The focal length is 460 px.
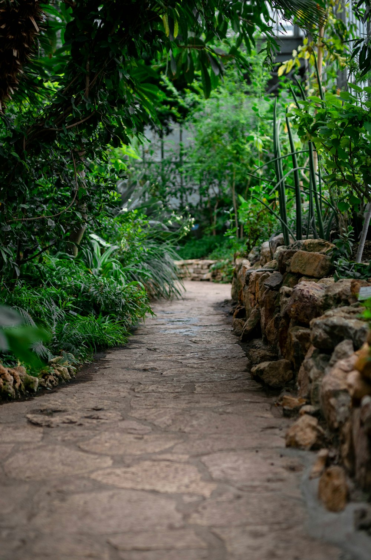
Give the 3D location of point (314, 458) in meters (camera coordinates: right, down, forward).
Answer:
(0.50, 0.69, 1.78)

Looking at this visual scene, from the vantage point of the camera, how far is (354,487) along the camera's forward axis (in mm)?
1461

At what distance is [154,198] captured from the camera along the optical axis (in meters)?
8.31

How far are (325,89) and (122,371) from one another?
3.72 meters

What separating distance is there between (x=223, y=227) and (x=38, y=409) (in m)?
9.54

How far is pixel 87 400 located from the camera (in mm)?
2629

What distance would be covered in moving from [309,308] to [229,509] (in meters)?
1.35

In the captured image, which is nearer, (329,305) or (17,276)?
(329,305)

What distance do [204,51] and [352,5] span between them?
51.2 inches

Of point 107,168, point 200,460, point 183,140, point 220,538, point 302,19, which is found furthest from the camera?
point 183,140

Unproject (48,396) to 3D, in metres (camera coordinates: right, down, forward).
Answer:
(-0.81, 0.69, 2.72)

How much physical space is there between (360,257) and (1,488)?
7.88 ft

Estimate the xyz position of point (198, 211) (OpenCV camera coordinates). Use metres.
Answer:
(0.35, -1.82, 12.16)

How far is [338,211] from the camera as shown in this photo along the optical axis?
349 cm

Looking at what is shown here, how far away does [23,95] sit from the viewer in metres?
3.89

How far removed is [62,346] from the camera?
11.6ft

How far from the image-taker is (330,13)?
4.92 m

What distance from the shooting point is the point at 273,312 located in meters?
3.48

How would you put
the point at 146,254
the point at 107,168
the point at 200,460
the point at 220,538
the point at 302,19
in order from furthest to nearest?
the point at 146,254, the point at 107,168, the point at 302,19, the point at 200,460, the point at 220,538

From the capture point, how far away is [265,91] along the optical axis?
37.6 feet

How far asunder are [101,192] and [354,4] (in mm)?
2323

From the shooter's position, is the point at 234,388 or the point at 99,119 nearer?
the point at 234,388

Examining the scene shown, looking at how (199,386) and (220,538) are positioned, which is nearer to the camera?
(220,538)
